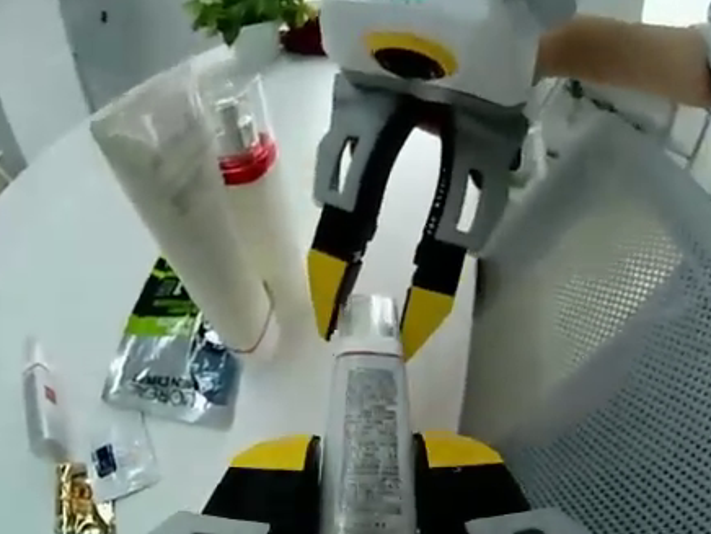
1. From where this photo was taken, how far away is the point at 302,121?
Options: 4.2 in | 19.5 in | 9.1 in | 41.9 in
19.5 in
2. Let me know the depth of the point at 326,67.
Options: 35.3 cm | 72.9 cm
72.9 cm
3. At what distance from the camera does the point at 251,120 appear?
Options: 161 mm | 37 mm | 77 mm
161 mm
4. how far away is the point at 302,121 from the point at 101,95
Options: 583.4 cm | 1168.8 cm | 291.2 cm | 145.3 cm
291.2 cm
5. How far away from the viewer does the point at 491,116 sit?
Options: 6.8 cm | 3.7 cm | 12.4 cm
12.4 cm
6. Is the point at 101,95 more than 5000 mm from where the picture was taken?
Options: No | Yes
No
